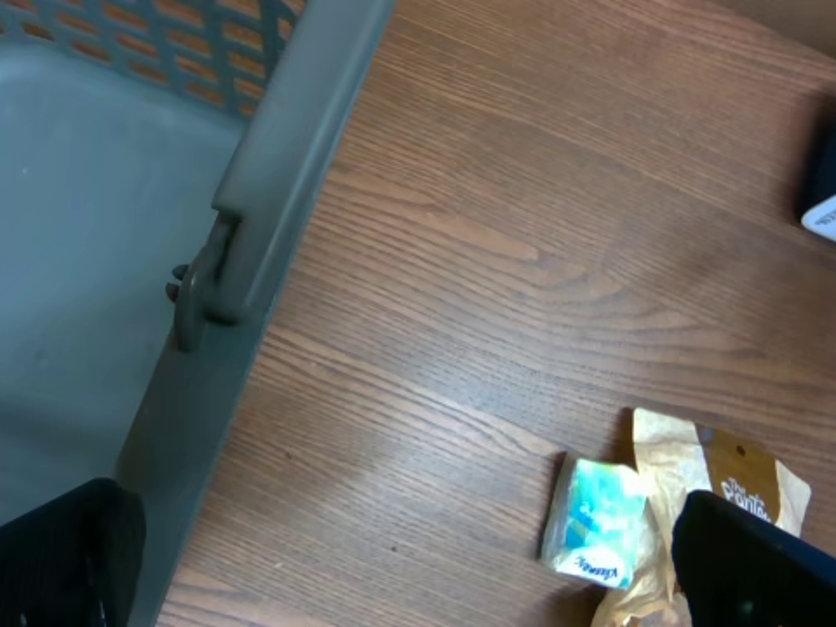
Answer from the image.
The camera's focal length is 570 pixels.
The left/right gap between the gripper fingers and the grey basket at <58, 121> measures 21.4 centimetres to the left.
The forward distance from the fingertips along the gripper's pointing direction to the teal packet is 18.4 centimetres.
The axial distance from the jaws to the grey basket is 29.5 centimetres.
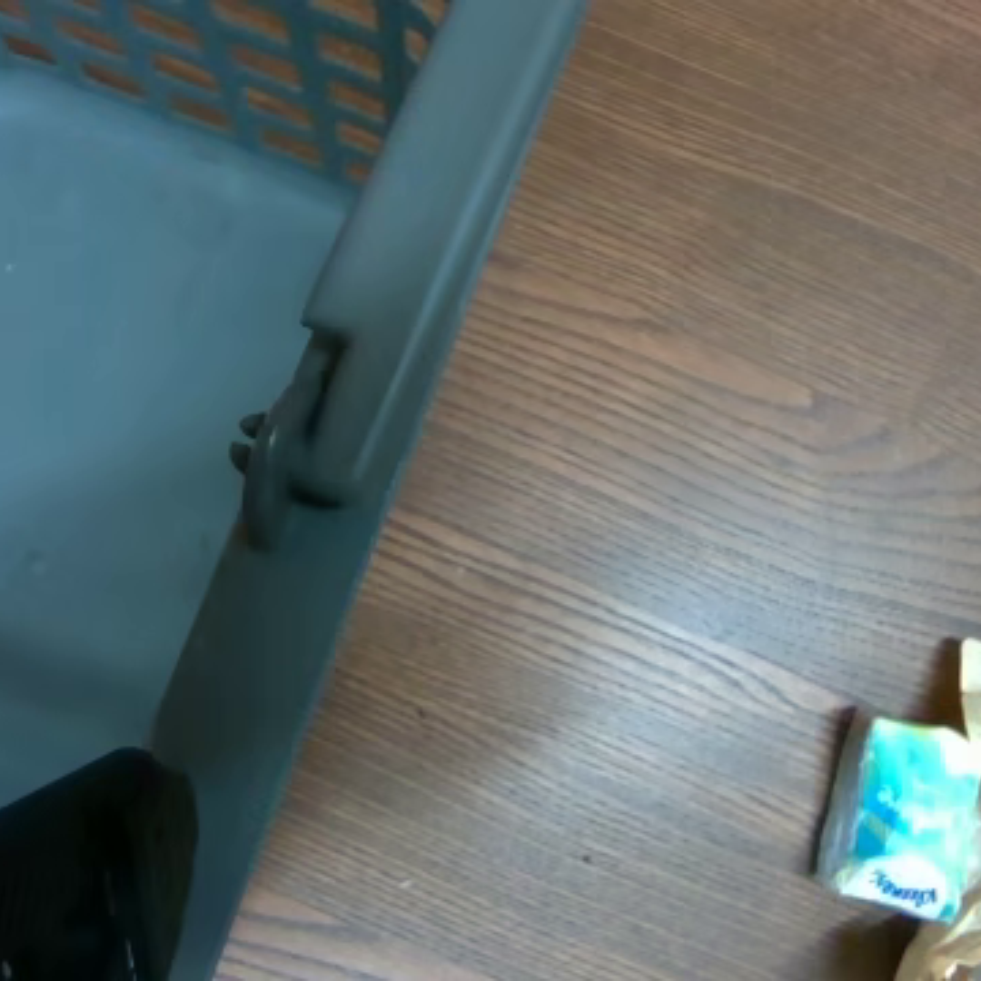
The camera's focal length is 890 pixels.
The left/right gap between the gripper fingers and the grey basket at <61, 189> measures 21.4 centimetres to the left.
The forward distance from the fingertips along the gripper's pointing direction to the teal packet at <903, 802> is 19.2 centimetres.
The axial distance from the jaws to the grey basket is 29.5 centimetres.
